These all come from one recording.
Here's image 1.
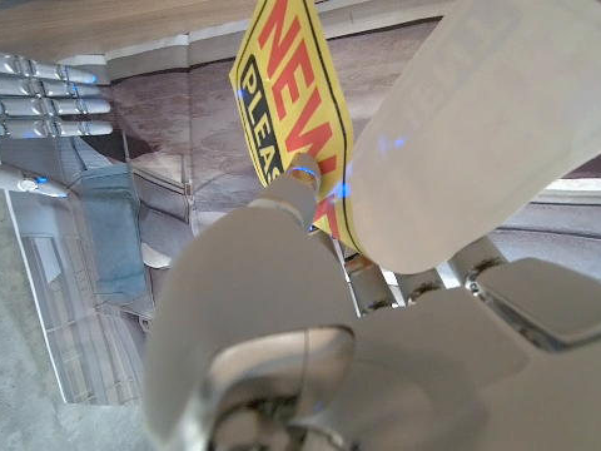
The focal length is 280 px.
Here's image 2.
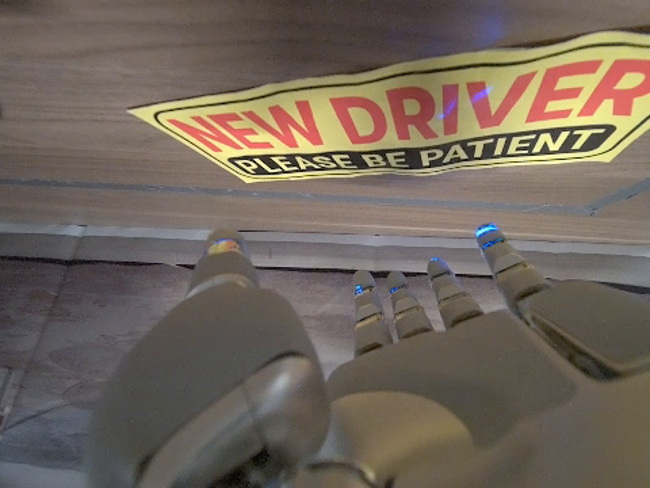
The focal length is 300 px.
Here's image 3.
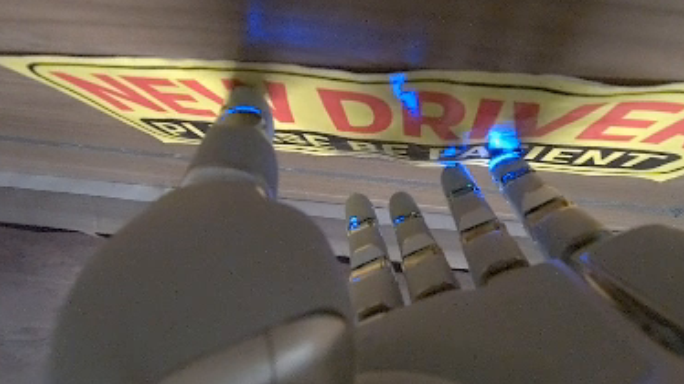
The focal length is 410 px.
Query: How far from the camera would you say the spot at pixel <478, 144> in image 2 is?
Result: In camera coordinates, the spot at pixel <478, 144> in image 2 has a depth of 170 millimeters.
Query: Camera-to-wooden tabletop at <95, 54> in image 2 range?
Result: The wooden tabletop at <95, 54> in image 2 is at a depth of 145 millimeters.
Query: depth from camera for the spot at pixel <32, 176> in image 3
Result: From where the picture was taken, the spot at pixel <32, 176> in image 3 is about 451 millimeters away.
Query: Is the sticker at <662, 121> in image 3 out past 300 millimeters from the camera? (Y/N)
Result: N
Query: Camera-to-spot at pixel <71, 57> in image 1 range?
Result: The photo places the spot at pixel <71, 57> in image 1 at a depth of 638 millimeters.
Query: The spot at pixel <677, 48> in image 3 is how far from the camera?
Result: The spot at pixel <677, 48> in image 3 appears at a camera distance of 92 millimeters.
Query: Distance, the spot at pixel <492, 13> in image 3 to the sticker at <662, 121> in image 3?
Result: As the crow flies, the spot at pixel <492, 13> in image 3 to the sticker at <662, 121> in image 3 is 83 millimeters.
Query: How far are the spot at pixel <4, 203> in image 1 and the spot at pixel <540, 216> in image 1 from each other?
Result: Taking depth into account, the spot at pixel <4, 203> in image 1 and the spot at pixel <540, 216> in image 1 are 1131 millimeters apart.
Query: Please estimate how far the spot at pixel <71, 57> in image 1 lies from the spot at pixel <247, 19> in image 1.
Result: Measured in 3D, the distance from the spot at pixel <71, 57> in image 1 to the spot at pixel <247, 19> in image 1 is 418 millimeters.
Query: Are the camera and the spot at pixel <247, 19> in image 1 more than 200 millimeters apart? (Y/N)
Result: Y
